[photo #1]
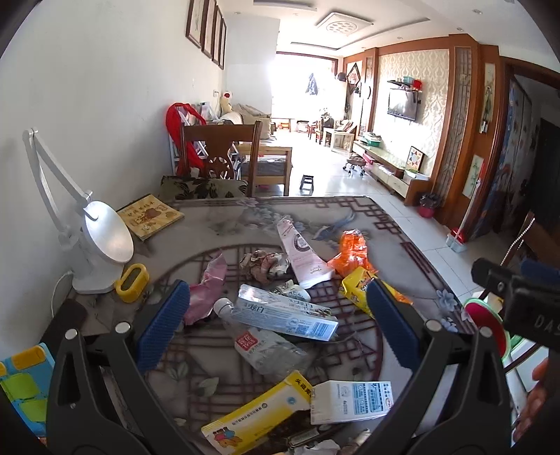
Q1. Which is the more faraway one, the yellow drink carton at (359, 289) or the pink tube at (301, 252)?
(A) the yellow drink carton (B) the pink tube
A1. B

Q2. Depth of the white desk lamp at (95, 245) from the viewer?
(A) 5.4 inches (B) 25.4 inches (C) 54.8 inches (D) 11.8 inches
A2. D

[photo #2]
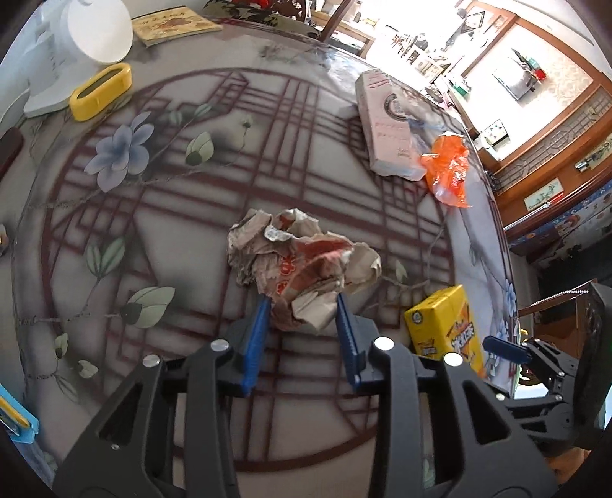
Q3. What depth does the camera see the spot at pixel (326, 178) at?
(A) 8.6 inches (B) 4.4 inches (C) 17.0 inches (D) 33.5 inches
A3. A

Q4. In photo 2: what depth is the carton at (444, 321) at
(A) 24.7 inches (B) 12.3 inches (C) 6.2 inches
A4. C

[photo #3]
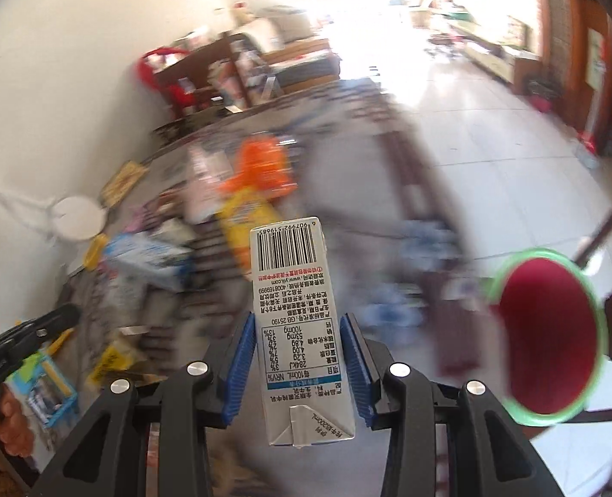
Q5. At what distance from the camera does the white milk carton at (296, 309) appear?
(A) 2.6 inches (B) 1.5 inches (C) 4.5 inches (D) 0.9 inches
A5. C

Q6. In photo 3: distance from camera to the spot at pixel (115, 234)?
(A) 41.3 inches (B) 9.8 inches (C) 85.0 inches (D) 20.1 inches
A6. D

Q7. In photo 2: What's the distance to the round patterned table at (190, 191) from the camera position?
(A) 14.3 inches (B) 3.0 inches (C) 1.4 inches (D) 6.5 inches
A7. D

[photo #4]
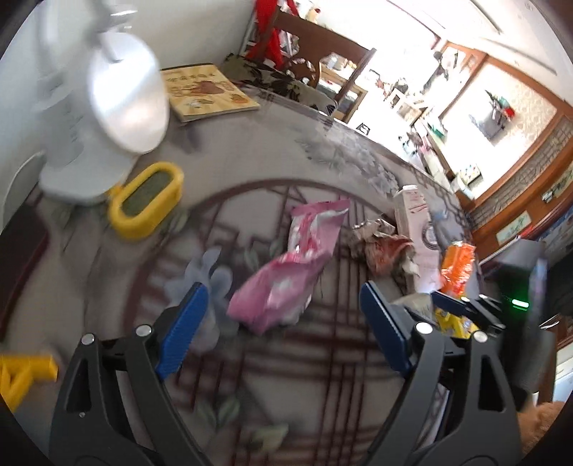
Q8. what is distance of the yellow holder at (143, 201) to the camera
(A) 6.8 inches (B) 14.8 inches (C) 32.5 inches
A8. A

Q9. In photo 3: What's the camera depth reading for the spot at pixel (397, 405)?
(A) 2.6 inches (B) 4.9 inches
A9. A

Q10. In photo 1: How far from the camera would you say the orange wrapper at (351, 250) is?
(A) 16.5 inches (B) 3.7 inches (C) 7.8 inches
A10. A

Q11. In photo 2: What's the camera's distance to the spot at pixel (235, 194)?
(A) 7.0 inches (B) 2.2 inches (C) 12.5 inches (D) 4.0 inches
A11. A

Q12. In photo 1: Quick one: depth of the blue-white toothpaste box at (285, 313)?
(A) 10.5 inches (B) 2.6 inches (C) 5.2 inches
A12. A

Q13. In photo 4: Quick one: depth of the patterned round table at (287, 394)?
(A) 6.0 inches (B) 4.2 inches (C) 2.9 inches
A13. A

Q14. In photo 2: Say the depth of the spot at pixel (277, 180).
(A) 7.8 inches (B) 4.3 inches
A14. A

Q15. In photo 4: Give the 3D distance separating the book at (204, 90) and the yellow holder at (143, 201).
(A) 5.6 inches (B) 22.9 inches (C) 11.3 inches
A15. C

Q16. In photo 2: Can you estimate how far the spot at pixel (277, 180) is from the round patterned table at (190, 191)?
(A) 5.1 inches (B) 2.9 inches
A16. B

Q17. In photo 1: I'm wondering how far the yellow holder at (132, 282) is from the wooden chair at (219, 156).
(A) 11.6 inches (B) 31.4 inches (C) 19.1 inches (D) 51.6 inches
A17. B

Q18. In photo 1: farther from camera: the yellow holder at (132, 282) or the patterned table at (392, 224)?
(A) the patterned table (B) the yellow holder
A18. A

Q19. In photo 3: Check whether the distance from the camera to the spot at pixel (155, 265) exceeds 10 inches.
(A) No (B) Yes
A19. B

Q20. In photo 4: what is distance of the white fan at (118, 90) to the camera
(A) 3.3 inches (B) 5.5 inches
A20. B

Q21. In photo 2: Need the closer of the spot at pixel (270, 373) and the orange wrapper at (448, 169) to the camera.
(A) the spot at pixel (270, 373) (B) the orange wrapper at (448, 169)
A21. A

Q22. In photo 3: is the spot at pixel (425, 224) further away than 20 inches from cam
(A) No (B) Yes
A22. A

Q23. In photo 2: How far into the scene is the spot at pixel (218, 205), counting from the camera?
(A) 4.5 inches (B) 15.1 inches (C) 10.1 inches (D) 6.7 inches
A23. D

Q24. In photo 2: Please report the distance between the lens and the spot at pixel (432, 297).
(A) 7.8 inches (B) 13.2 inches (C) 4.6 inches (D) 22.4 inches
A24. A

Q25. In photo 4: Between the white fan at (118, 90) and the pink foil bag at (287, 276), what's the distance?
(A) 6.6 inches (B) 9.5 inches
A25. B

